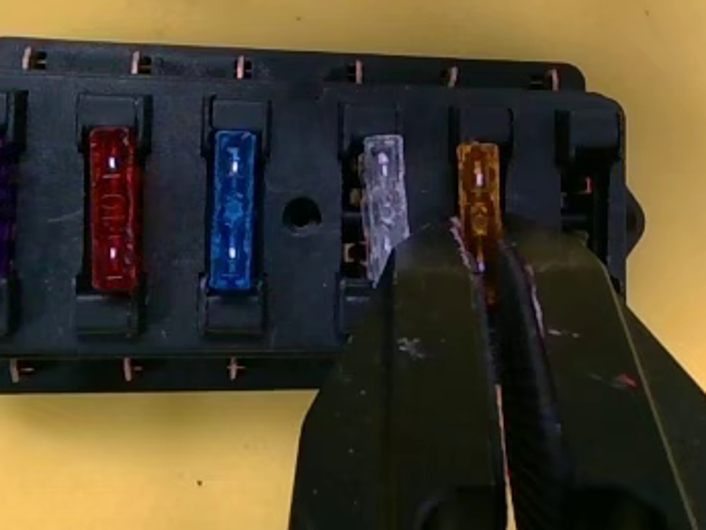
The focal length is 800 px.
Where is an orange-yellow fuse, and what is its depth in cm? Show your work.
Pixel: (477, 185)
Opposite edges: (476, 141), (482, 264)
Size in the image = √((482 − 476)² + (264 − 141)²) = 123 px
True size ≈ 1.6 cm
Depth = focal length × true size ÷ size in the image = 800 × 1.6 ÷ 123 = 10.4 cm
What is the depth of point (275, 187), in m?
0.10
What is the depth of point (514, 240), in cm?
9.5
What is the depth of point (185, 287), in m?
0.10
